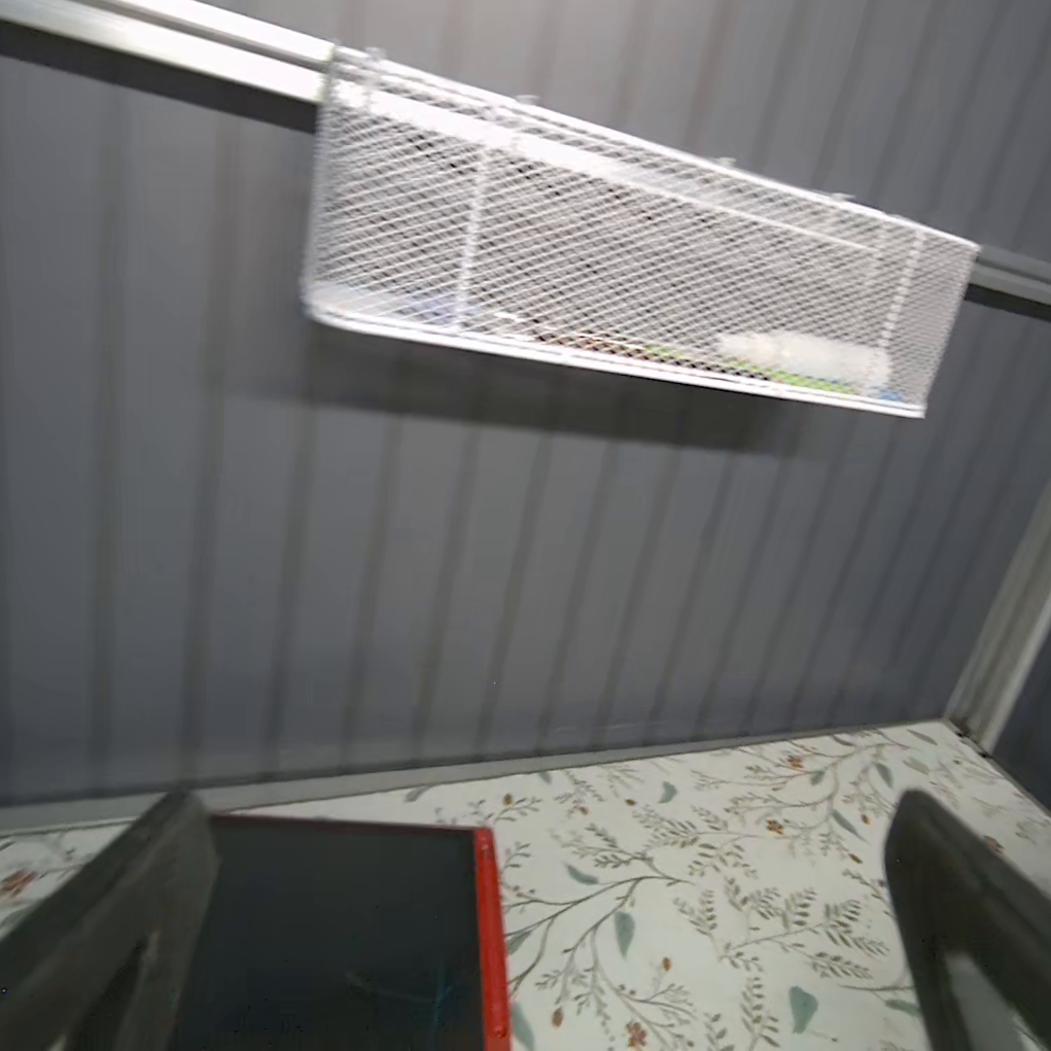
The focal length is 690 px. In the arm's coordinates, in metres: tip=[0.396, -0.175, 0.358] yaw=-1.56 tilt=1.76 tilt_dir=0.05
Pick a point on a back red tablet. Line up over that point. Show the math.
Back red tablet: at (346, 927)
Where the gripper would land: below the image
Error right in the image ≈ -0.059 m
Error up in the image ≈ 0.251 m
Image right, in the arm's axes = (cos(yaw), sin(yaw)) = (cos(-1.56), sin(-1.56)) = (0.011, -1.000)
Image up, in the arm's axes = (-sin(yaw), cos(yaw)) = (1.000, 0.011)
Move = error right × image right + error up × image up = -0.059 × (0.011, -1.000) + 0.251 × (1.000, 0.011) = (0.250, 0.062) m
New position = tip + move = (0.396, -0.175) + (0.250, 0.062) = (0.646, -0.113) m
Length of the move = √(0.250² + 0.062²) = 0.258 m
Lined up already (within 0.02 m)? 0.258 ≥ 0.02, so no
